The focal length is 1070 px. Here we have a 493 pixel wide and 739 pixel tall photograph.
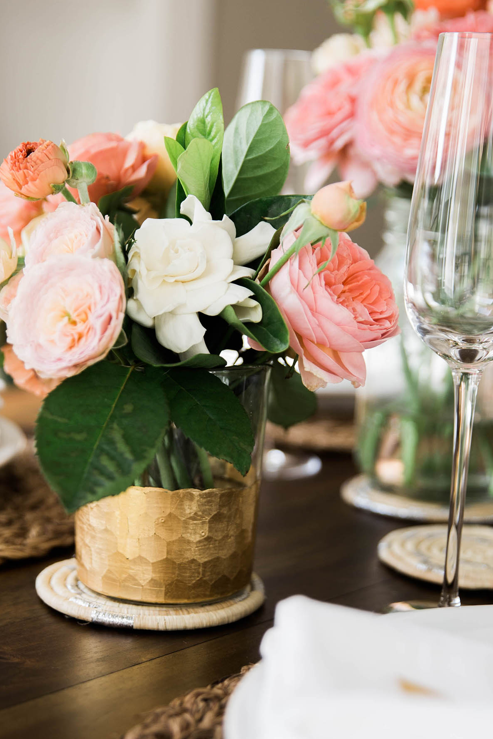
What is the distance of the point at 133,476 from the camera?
554 mm

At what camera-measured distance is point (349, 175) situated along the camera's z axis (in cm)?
94

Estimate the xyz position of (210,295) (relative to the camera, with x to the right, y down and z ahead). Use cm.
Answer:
(-2, -4, 59)

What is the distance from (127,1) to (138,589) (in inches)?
86.4

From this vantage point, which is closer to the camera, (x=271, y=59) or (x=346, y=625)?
(x=346, y=625)

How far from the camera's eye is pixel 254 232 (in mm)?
617

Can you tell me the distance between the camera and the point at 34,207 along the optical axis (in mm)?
661

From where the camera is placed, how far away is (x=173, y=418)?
23.4 inches

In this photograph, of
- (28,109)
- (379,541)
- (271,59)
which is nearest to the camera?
(379,541)

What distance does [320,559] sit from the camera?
0.80m

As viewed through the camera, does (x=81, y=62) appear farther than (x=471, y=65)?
Yes

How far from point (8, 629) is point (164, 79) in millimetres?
2131

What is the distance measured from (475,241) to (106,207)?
23 centimetres

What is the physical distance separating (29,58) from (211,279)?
2168 millimetres

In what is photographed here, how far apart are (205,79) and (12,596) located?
85.0 inches

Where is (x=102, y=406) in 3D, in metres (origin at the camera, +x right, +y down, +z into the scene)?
(-0.08, 0.02, 0.57)

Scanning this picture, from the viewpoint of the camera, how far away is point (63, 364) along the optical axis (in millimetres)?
566

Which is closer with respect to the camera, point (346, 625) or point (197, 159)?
point (346, 625)

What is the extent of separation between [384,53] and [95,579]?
53 cm

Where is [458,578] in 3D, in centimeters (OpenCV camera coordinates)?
(14, 14, 70)

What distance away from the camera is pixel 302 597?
435mm

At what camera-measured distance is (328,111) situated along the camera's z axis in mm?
924

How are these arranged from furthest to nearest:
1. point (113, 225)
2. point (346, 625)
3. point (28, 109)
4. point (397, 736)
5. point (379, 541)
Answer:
point (28, 109)
point (379, 541)
point (113, 225)
point (346, 625)
point (397, 736)
